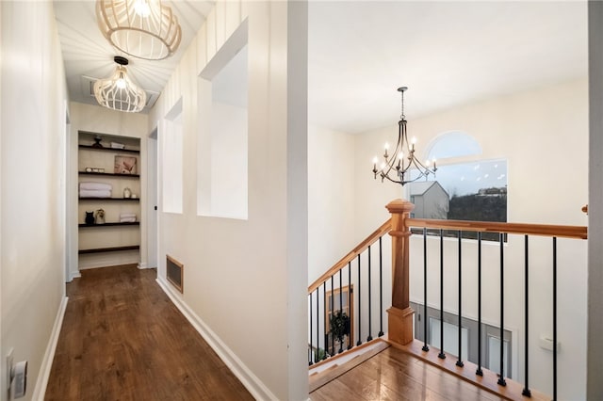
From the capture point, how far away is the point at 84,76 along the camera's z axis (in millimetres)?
3189

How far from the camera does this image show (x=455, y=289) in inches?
159

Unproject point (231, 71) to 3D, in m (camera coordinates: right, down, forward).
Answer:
(-0.84, -1.54, 3.07)

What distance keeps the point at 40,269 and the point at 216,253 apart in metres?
1.01

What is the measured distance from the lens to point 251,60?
1.56 metres

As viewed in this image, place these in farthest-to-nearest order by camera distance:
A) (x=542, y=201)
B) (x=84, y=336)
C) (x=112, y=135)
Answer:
(x=112, y=135)
(x=542, y=201)
(x=84, y=336)

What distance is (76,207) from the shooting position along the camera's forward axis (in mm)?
3936

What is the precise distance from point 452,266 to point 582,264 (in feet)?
4.76

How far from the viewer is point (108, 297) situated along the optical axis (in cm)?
296

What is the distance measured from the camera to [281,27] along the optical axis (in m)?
1.33

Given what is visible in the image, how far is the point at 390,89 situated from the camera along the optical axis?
11.3 ft

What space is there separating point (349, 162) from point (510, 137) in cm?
279

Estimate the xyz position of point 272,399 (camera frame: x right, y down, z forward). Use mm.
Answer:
(-155, 1075, 1393)

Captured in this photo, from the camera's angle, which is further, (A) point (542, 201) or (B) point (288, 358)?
(A) point (542, 201)

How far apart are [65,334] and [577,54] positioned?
538 cm

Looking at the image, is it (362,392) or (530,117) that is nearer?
(362,392)

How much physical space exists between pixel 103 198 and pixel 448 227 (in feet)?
16.5

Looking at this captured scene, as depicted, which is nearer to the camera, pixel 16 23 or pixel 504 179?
pixel 16 23

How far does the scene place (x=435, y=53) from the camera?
2596 millimetres

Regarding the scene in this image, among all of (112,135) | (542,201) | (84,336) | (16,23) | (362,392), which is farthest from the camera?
(112,135)

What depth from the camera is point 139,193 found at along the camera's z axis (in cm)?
465

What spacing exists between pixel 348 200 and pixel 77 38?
186 inches

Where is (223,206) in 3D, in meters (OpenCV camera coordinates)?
(-1.25, 0.10, 4.16)
